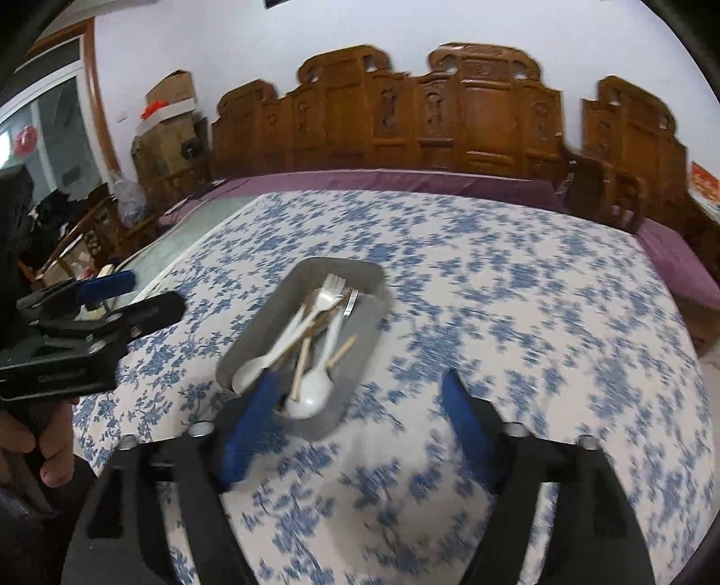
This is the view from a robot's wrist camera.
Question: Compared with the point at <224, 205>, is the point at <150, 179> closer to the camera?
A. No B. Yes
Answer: A

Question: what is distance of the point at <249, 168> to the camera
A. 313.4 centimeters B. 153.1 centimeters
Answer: B

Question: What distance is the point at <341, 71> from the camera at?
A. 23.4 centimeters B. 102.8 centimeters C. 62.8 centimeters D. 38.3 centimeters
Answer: B

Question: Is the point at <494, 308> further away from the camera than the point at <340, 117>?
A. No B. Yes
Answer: A

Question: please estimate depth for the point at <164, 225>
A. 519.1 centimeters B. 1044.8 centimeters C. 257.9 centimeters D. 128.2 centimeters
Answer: D

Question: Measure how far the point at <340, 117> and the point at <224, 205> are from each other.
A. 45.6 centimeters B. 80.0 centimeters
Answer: B

